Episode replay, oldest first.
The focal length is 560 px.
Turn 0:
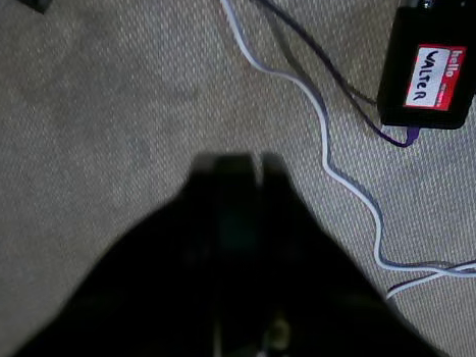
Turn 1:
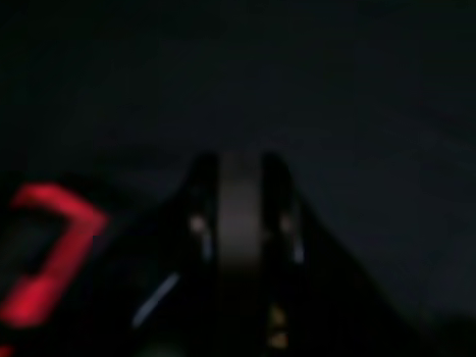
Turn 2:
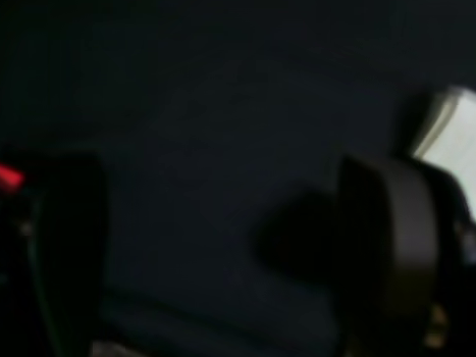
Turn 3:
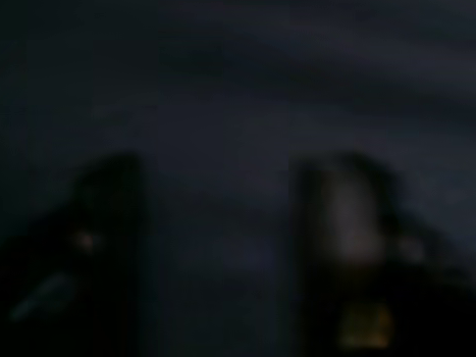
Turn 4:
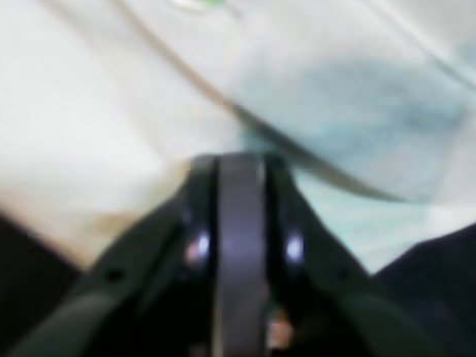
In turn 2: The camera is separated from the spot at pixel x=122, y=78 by 0.280 meters.
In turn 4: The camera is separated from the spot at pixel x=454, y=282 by 0.148 meters.
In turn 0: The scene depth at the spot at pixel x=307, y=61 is 0.252 meters.
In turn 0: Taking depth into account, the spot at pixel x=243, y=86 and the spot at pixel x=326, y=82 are 0.038 meters apart.
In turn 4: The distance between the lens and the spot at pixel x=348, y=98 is 0.125 meters.
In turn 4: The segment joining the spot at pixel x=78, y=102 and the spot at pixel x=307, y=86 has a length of 0.054 meters.
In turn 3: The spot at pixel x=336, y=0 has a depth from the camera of 0.198 meters.
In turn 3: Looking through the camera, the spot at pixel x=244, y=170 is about 0.197 meters away.
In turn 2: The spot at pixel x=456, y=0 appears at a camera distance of 0.277 meters.
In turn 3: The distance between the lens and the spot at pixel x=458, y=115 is 0.213 meters.
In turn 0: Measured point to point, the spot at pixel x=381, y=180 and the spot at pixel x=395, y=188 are 0.009 meters apart.
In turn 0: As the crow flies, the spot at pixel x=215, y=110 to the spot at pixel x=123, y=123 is 0.047 meters.
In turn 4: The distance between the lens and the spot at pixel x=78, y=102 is 0.133 meters.
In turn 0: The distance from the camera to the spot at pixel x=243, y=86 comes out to 0.261 meters.
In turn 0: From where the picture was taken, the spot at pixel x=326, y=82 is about 0.257 meters away.
